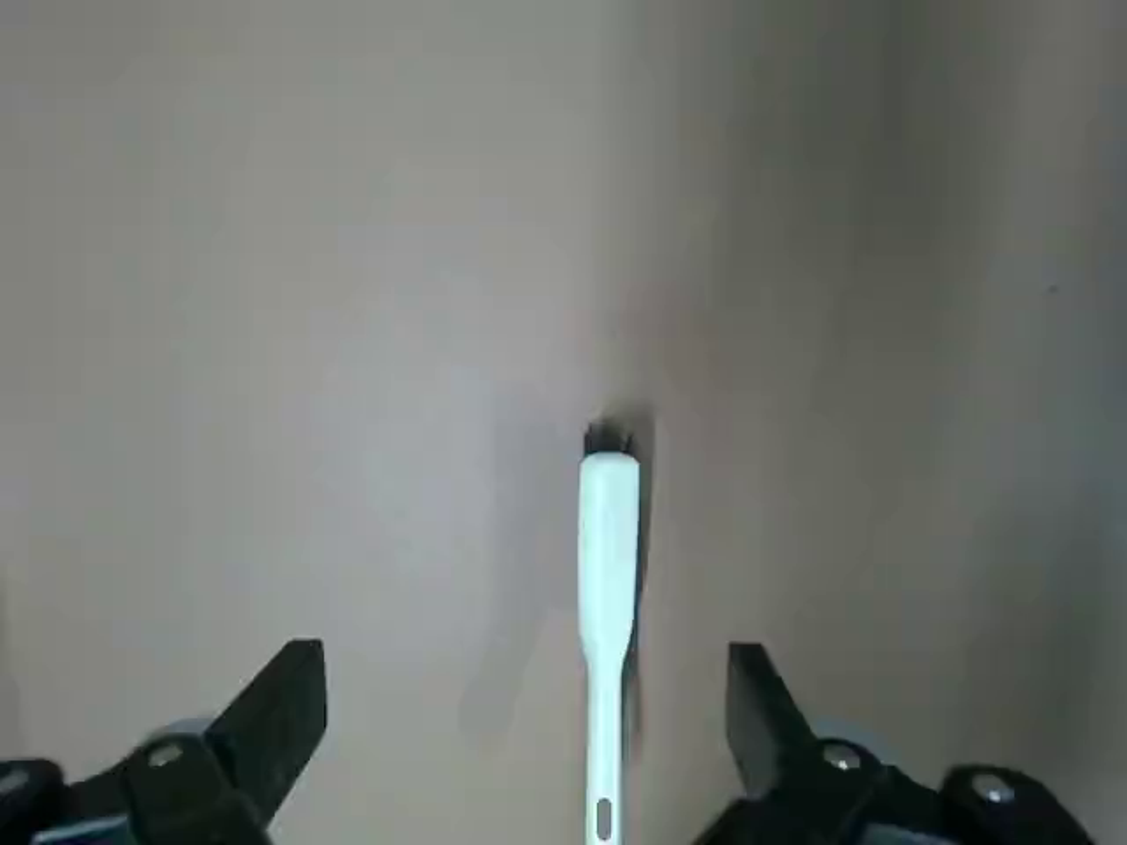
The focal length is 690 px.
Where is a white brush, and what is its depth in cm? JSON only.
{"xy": [608, 470], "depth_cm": 43.6}
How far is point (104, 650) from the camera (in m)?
0.528
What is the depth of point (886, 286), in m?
0.454
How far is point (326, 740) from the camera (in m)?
0.539
